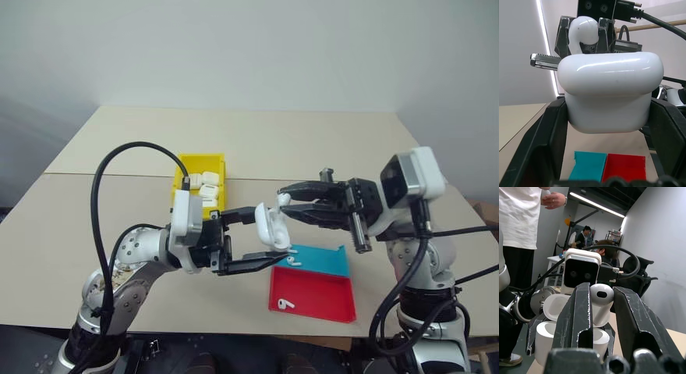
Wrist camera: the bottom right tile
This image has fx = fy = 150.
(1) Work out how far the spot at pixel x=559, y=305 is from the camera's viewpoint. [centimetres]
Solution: Around 16.4 centimetres.
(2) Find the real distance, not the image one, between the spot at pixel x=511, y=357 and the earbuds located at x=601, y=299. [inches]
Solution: Around 50.6 inches.
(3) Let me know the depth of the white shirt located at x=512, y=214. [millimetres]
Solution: Around 766 millimetres.
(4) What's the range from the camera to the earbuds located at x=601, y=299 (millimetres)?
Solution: Around 98 millimetres.
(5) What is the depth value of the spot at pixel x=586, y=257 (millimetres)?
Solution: Around 179 millimetres.
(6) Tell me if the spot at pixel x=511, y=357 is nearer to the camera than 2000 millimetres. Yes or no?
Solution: Yes.
